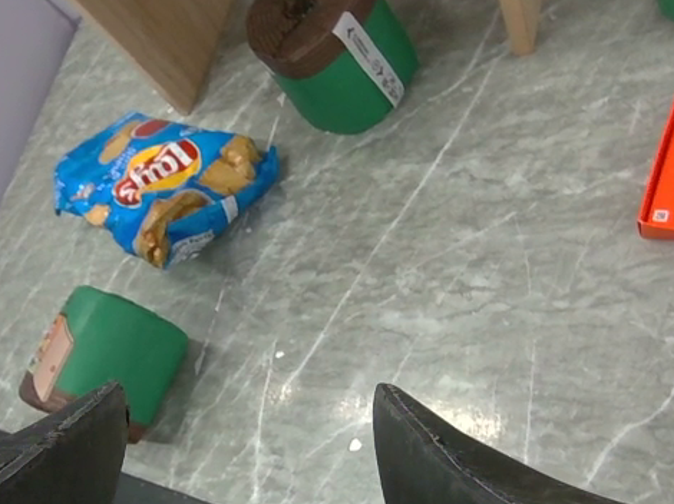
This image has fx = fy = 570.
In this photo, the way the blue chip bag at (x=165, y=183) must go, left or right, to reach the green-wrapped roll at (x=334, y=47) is right.
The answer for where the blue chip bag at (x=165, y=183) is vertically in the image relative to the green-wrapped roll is down.
